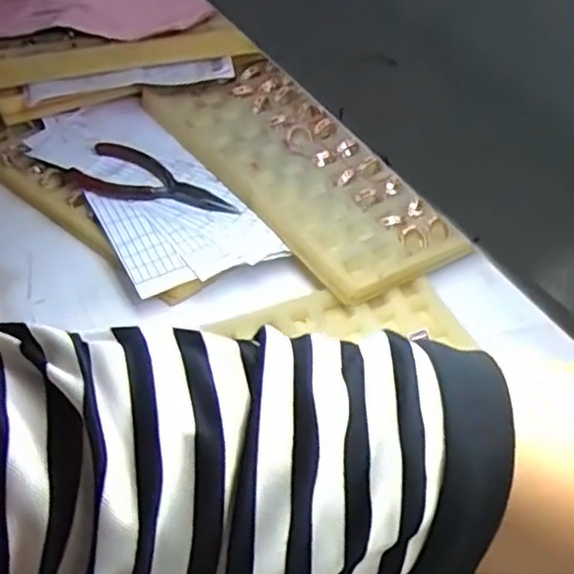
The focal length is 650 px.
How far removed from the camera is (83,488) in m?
0.149

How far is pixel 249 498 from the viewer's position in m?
0.156

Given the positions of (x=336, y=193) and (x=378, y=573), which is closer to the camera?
(x=378, y=573)

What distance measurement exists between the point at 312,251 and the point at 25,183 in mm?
218

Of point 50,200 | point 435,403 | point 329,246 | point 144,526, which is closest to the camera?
point 144,526

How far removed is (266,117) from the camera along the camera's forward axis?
519mm

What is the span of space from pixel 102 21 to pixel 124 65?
6.2 cm

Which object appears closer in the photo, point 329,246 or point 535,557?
point 535,557

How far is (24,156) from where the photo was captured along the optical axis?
0.500 metres

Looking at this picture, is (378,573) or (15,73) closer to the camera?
(378,573)

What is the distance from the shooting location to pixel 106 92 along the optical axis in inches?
20.56

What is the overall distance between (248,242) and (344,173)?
9.0 centimetres

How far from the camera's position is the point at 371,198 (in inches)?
18.07

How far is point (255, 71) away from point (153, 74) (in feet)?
0.291

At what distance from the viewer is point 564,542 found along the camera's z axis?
17.5cm

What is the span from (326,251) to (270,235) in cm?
4.0

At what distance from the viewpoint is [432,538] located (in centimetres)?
17.4

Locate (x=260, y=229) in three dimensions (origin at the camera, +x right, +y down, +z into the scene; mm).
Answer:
(-17, -36, 444)

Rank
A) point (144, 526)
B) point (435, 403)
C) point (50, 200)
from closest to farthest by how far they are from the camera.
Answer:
point (144, 526)
point (435, 403)
point (50, 200)

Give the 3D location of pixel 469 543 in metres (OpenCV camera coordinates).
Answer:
(0.052, 0.074, 0.174)

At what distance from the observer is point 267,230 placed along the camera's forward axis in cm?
44.5

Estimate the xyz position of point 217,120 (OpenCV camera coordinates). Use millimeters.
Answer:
(-50, -121, 518)

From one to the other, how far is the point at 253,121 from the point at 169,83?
0.219ft
